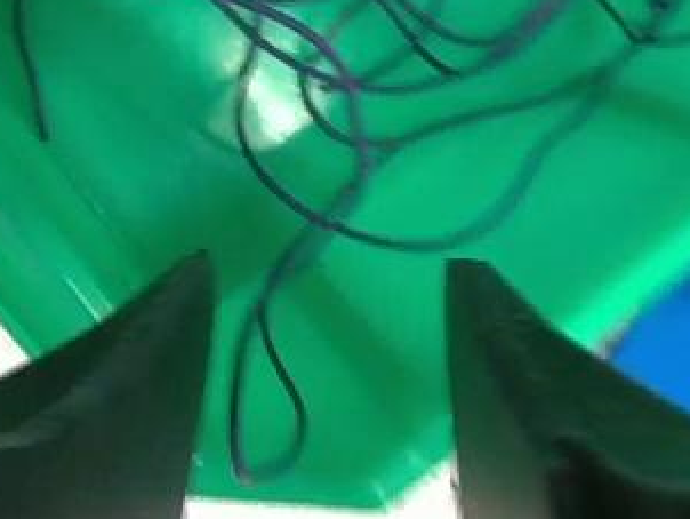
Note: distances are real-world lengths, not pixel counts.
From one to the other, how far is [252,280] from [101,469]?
136mm

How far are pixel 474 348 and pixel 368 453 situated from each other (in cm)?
5.3

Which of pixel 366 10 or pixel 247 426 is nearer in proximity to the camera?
pixel 247 426

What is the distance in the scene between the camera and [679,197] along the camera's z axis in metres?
0.180

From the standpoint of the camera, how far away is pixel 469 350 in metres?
0.127

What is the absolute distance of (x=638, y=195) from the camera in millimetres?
185

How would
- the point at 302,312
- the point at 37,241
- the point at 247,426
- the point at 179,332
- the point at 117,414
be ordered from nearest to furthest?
the point at 117,414
the point at 179,332
the point at 37,241
the point at 247,426
the point at 302,312

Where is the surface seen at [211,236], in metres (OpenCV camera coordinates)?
(-0.032, -0.006, 0.217)

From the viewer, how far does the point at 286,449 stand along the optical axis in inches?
6.98

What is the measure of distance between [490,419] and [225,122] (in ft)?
0.395

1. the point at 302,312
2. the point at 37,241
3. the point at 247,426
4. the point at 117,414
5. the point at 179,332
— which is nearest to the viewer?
the point at 117,414

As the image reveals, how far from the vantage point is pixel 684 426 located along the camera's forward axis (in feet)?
0.262

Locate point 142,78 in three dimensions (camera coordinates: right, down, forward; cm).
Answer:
(-4.5, -4.0, 19.6)

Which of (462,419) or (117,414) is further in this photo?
(462,419)

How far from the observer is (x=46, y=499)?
73 mm

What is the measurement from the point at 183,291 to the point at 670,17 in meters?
0.148

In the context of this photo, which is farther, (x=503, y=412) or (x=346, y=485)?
(x=346, y=485)

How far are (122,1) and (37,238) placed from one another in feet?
0.197

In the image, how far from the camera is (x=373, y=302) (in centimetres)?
19.9

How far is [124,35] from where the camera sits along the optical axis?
0.626ft

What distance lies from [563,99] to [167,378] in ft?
0.485

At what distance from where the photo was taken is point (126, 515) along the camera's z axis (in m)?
0.097

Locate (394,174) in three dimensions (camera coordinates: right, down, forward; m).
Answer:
(0.012, -0.022, 0.226)
